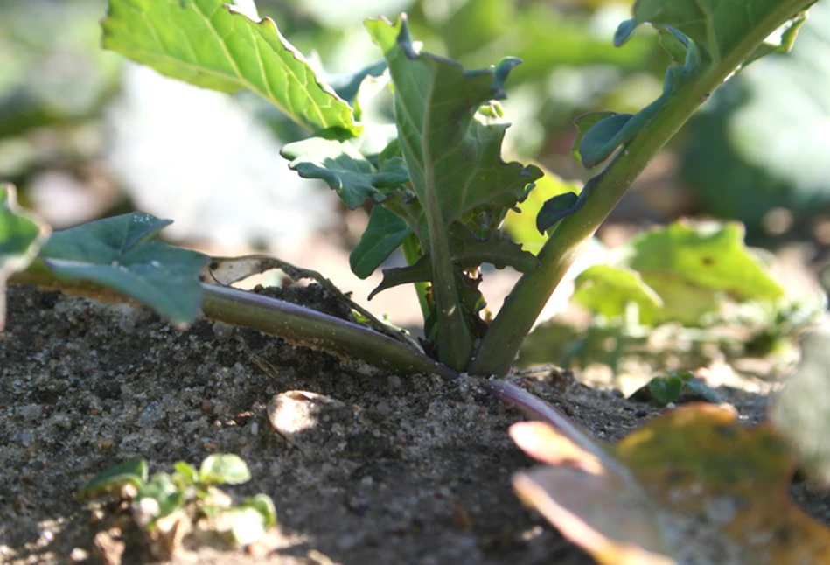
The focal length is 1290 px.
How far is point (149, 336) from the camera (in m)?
0.260
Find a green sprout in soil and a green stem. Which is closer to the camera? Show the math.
Green sprout in soil: at (187, 499), depth ≈ 20.7 cm
Green stem: at (275, 322), depth ≈ 23.8 cm
Comparison: 20.7 < 23.8
Closer: green sprout in soil
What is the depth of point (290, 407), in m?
0.229
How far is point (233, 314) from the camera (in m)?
0.235
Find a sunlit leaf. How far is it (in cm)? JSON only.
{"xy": [129, 262], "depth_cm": 21.6}
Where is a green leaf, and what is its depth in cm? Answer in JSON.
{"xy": [449, 160], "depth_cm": 23.2}
